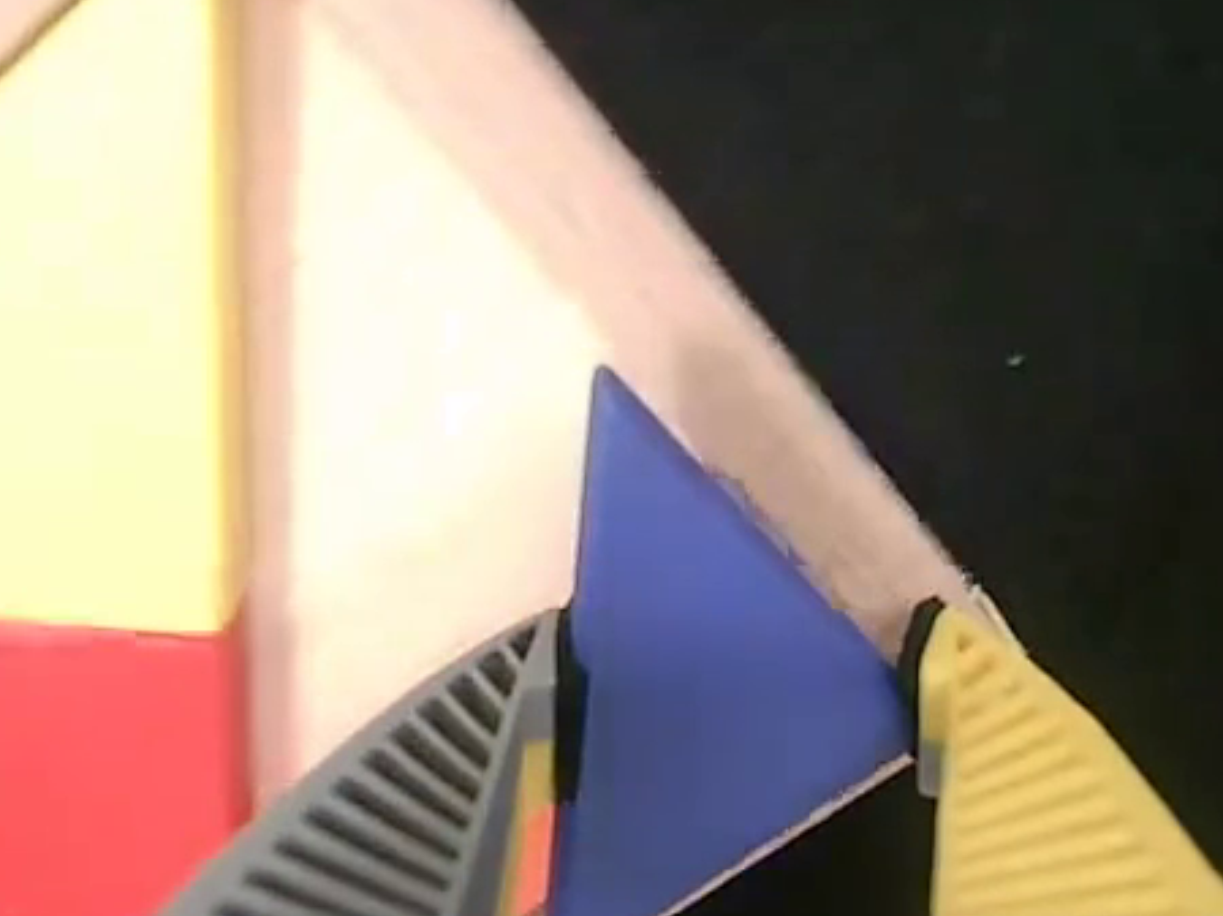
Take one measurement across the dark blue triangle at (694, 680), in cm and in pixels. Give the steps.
Actual span ≈ 3.2 cm
Edges: (580, 675), (898, 691)
Span in pixels = √((898 - 580)² + (691 - 675)²) = 318 px
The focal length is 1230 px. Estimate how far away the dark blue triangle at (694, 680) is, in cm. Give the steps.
Depth = focal length × actual span / span in pixels = 1230 × 3.2 / 318 = 12.4 cm
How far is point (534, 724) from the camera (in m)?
0.110
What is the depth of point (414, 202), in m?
0.126
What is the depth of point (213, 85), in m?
0.117
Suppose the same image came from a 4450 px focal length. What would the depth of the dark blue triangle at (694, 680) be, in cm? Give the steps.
Depth = focal length × actual span / span in pixels = 4450 × 3.2 / 318 = 44.8 cm
